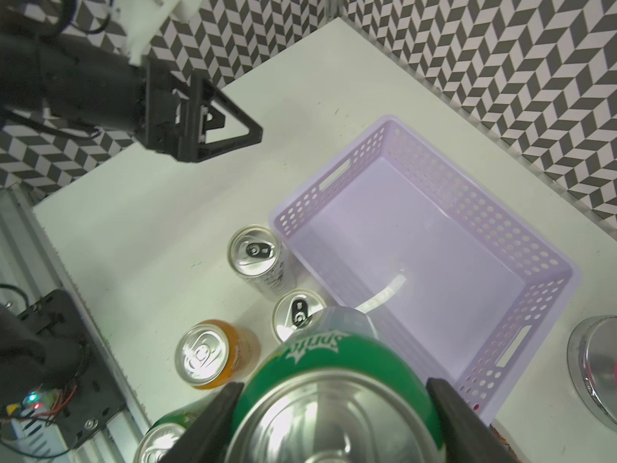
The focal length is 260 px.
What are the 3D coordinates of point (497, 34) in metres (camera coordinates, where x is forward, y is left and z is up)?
(0.401, -0.292, 0.283)

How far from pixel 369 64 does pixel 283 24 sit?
0.209 m

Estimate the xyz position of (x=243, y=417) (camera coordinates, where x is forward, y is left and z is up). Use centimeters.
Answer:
(7.0, 1.8, -4.8)

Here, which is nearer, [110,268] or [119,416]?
[119,416]

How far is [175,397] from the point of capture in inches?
13.50

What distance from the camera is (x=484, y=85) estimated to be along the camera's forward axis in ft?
1.488

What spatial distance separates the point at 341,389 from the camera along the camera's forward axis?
69 millimetres

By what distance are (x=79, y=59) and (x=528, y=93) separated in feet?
1.863

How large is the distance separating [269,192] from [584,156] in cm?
50.2

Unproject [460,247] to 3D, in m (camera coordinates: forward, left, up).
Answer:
(0.405, -0.242, -0.025)

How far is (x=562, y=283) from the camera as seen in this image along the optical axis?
12.43 inches

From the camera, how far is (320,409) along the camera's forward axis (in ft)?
0.221

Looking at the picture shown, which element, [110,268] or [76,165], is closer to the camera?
[110,268]

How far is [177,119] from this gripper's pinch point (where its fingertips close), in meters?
0.248

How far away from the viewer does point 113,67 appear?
0.672 feet

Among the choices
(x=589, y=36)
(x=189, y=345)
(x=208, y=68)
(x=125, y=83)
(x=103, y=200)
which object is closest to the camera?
(x=125, y=83)

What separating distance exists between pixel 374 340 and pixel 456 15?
1.800 feet

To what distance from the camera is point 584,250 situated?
16.33 inches

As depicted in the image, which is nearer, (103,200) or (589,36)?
(589,36)

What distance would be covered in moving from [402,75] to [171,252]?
1.812 feet

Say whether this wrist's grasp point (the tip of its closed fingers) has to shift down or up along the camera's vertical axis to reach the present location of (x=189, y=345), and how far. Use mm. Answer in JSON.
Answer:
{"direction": "down", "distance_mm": 53}

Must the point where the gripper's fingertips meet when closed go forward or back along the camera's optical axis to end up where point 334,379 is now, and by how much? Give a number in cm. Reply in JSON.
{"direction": "back", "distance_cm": 2.3}

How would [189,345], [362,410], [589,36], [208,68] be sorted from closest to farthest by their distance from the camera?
[362,410], [189,345], [589,36], [208,68]

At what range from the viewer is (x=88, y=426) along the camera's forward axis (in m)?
0.323

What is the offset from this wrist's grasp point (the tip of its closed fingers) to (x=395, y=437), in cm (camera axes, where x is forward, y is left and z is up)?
(-2.8, -1.5, 0.4)

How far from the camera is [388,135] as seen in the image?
1.386ft

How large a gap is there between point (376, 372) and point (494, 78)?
0.544 m
